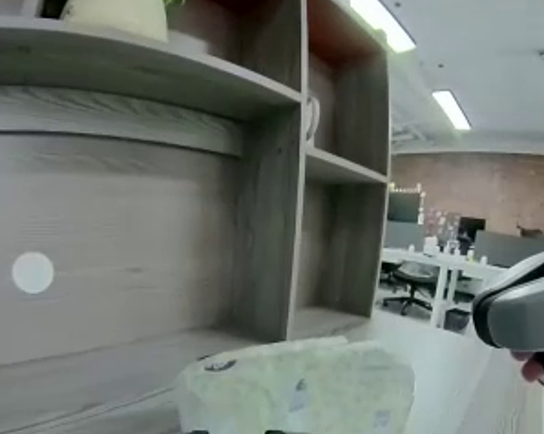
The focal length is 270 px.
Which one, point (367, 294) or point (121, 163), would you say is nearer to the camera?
point (121, 163)

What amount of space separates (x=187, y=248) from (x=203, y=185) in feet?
0.325

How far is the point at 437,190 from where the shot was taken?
4.903m

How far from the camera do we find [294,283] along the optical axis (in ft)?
1.181

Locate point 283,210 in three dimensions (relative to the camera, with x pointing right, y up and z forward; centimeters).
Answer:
(1.6, 0.9, 37.9)

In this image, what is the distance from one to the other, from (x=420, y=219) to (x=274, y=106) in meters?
2.464

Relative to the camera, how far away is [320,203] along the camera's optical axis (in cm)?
60.4

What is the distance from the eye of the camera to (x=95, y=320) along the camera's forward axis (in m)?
0.298

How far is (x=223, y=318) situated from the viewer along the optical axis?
0.440 m

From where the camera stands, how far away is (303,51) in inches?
14.57

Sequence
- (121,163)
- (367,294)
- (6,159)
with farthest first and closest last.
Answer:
(367,294)
(121,163)
(6,159)

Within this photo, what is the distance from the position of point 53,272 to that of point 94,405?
17.1 centimetres

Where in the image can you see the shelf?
[13, 61]

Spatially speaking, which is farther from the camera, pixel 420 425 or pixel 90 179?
pixel 90 179

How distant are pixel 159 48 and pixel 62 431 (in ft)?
1.145

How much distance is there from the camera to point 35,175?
0.261 meters

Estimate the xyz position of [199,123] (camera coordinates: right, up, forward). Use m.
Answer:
(-0.099, 0.137, 0.396)

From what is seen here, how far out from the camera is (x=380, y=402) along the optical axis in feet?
0.384
